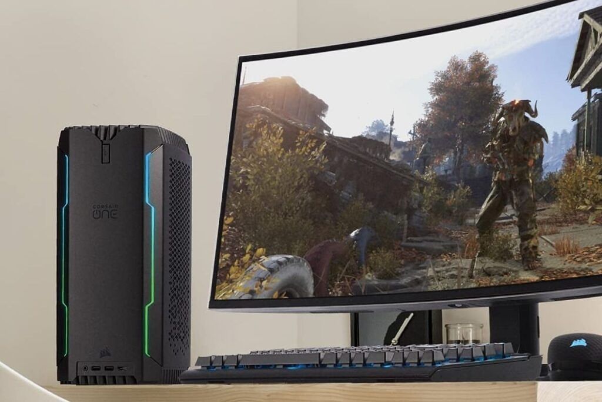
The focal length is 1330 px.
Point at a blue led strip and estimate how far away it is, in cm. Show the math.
Location: (153, 249)
Opposite edges: (149, 152), (149, 356)
Apparent size = 356 - 152 = 204 px
True size ≈ 29.3 cm
Distance = focal length · true size / apparent size = 1330 · 29.3 / 204 = 191.0 cm
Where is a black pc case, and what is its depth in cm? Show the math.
Location: (123, 255)
Opposite edges: (121, 382), (123, 127)
Apparent size = √((123 - 121)² + (382 - 127)²) = 255 px
True size ≈ 36.2 cm
Distance = focal length · true size / apparent size = 1330 · 36.2 / 255 = 188.8 cm
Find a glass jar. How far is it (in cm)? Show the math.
Location: (464, 333)
Opposite edges: (445, 332), (482, 333)
Apparent size = √((482 - 445)² + (333 - 332)²) = 37 px
True size ≈ 7.1 cm
Distance = focal length · true size / apparent size = 1330 · 7.1 / 37 = 255.2 cm
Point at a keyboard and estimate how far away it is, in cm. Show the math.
Location: (367, 364)
Opposite edges: (180, 376), (541, 358)
Apparent size = √((541 - 180)² + (376 - 358)²) = 361 px
True size ≈ 44.8 cm
Distance = focal length · true size / apparent size = 1330 · 44.8 / 361 = 165.1 cm
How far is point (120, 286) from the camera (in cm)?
187.1
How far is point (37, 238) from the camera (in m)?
2.18
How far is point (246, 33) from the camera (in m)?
2.77
